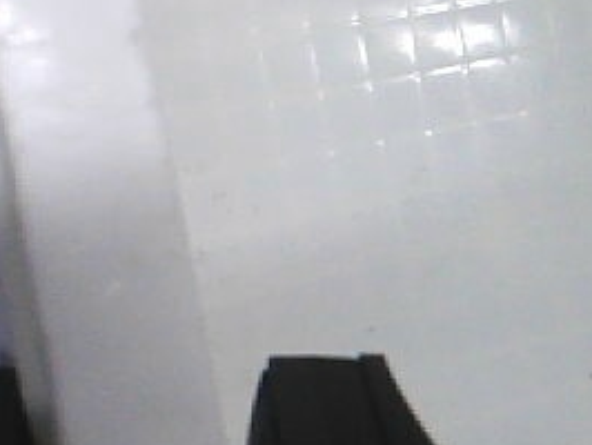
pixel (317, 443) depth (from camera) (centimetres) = 9
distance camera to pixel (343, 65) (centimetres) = 36
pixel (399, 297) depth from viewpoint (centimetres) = 36
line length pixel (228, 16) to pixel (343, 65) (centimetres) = 4
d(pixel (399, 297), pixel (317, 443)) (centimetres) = 27
